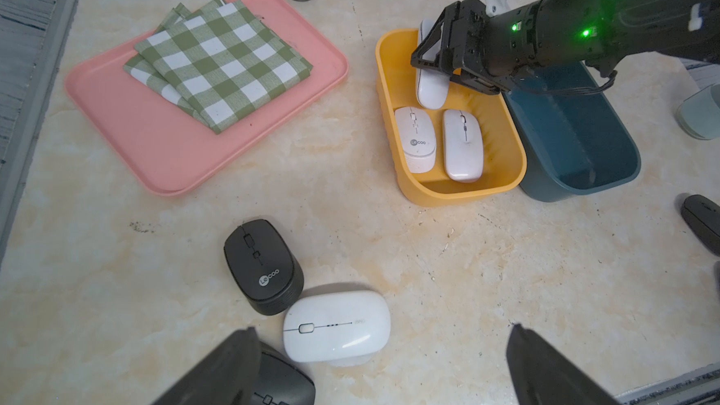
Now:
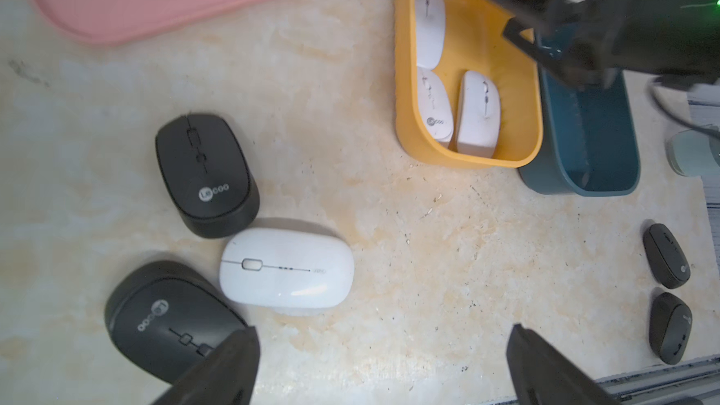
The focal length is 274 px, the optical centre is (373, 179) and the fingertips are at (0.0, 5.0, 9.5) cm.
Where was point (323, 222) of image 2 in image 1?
[356, 280]
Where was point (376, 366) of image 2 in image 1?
[431, 401]
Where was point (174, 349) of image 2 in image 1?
out of view
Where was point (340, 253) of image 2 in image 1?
[374, 302]
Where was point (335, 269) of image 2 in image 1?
[373, 316]
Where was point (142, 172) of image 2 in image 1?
[218, 275]
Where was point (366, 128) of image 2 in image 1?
[375, 193]
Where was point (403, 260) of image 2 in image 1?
[432, 296]
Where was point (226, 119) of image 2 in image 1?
[268, 219]
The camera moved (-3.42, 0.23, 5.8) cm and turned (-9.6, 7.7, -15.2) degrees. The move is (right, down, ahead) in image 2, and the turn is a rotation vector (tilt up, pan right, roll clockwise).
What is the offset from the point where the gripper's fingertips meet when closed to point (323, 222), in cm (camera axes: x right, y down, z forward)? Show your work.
Same point in image 1: (356, 280)
Lens distortion: small, but non-square pixels can throw off triangulation
Depth by eye ≈ 25.8 cm
Right of the camera ≈ -4.8 cm
Down from the camera ≈ 3.8 cm
Offset = (right, down, depth) − fingertips = (-4.8, 3.8, 25.8) − (0.0, 5.0, 9.5) = (-4.8, -1.2, 16.3) cm
Between the fingers? no
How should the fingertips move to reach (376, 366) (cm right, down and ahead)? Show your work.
Same point in image 1: (431, 401)
Lens distortion: small, but non-square pixels can throw off triangulation
Depth by eye ≈ 25.6 cm
Right of the camera ≈ 0.2 cm
Down from the camera ≈ 16.3 cm
Offset = (right, down, depth) − fingertips = (0.2, 16.3, 25.6) − (0.0, 5.0, 9.5) = (0.2, 11.3, 16.1) cm
Between the fingers? no
